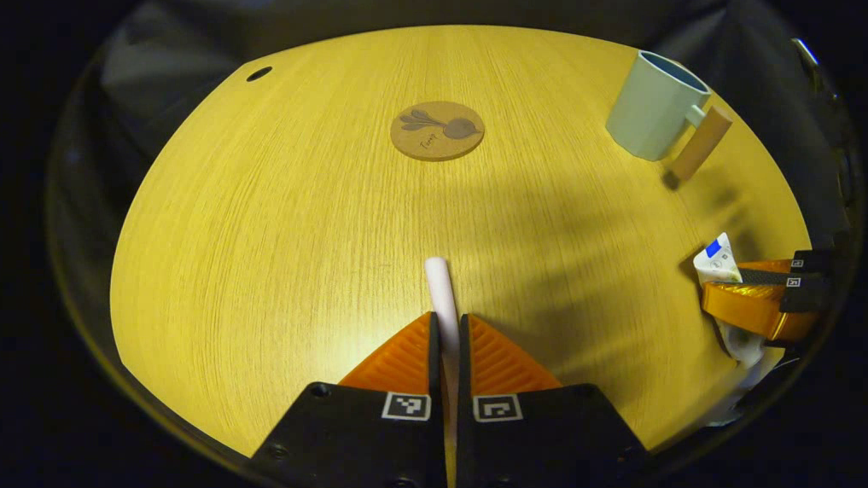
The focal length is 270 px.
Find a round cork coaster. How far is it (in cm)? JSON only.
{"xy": [437, 130], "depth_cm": 20.7}
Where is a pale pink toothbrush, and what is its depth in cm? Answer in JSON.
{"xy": [439, 288], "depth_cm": 14.1}
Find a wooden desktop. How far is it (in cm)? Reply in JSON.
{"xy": [291, 224], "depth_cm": 16.6}
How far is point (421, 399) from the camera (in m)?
0.07
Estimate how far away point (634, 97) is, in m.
0.17
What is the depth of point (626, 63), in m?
0.34
